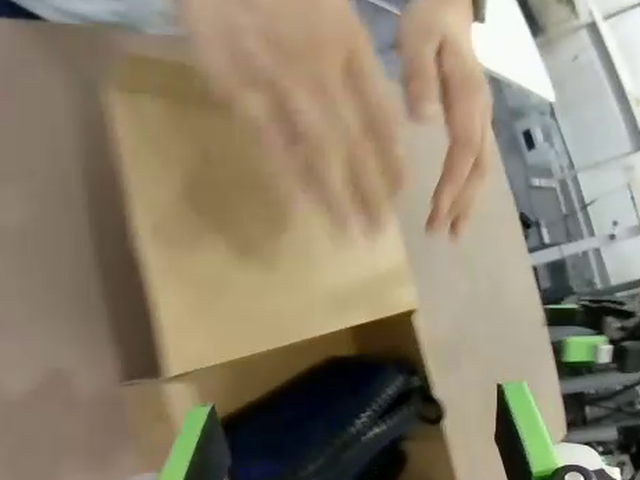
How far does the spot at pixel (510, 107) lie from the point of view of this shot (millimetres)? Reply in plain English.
I'd estimate 3547 mm.
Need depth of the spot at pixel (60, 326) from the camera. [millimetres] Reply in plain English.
About 304 mm from the camera.
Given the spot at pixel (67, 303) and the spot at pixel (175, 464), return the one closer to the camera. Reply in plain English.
That would be the spot at pixel (175, 464).
